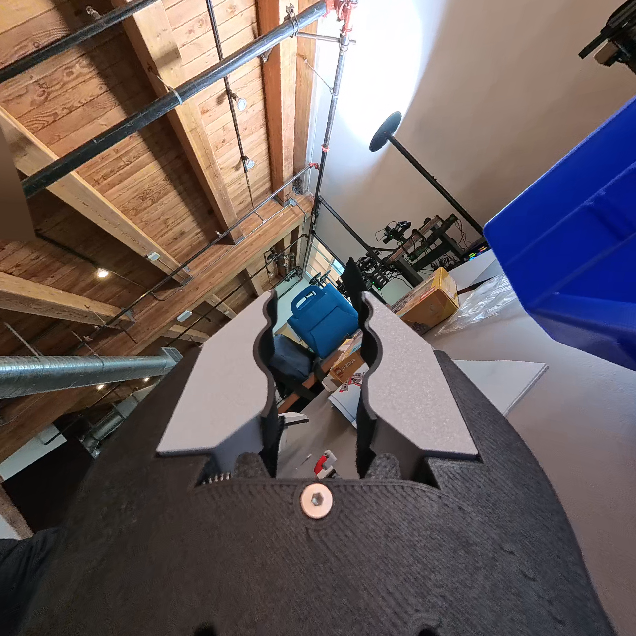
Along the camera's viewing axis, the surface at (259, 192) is 4.88 meters out.
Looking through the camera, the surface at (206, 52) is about 2.46 meters away.
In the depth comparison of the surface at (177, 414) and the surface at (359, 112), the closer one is the surface at (177, 414).
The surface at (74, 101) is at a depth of 2.07 meters.
